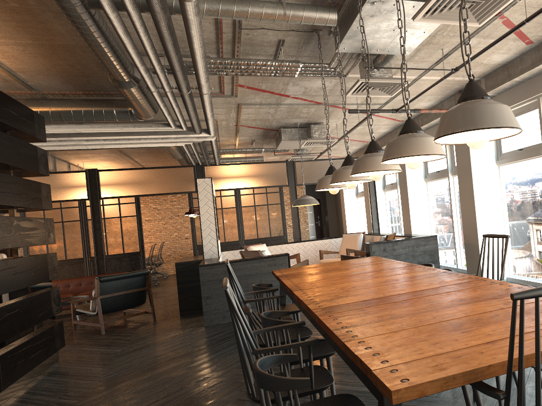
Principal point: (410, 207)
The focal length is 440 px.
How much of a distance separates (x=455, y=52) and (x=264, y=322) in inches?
154

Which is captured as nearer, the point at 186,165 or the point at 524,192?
the point at 524,192

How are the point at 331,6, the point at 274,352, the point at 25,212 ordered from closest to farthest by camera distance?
the point at 274,352
the point at 331,6
the point at 25,212

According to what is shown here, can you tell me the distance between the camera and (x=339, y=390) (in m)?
3.27

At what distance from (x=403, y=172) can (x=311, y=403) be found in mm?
7790

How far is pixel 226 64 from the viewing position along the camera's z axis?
4294mm

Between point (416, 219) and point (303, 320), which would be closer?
point (303, 320)

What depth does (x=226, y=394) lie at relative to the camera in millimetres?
3407

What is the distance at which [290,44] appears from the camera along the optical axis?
14.8 ft

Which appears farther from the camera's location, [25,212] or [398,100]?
[25,212]

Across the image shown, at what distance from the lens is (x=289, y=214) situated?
593 inches

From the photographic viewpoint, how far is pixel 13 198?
4.09 m

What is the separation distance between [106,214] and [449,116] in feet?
35.5

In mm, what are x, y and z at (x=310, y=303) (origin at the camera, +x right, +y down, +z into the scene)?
(-591, 570, 2606)

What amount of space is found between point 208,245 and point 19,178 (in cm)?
293

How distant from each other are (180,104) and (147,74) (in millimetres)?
2500

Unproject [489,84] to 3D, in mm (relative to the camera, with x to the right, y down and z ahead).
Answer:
(1137, -1778, 6350)

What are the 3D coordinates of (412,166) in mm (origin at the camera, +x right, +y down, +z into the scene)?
(10, -223, 2385)

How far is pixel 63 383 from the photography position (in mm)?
4090

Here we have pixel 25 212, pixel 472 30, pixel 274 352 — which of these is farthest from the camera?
pixel 25 212

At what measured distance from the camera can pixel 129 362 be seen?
4529 millimetres

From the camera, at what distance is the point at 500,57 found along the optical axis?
5.61 m

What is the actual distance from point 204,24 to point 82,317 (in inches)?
247
